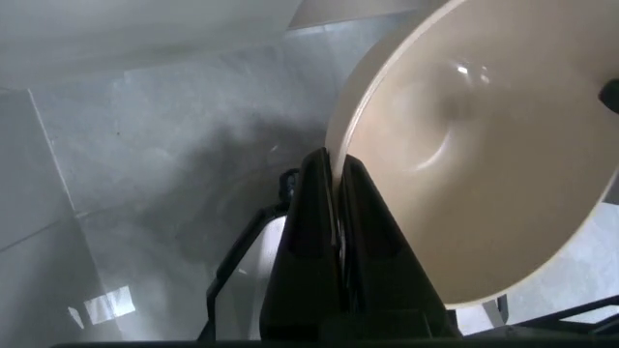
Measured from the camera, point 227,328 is 0.453m away.
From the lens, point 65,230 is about 0.550m away.
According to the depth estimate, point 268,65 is 0.631m from the camera.
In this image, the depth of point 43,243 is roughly 0.491m.
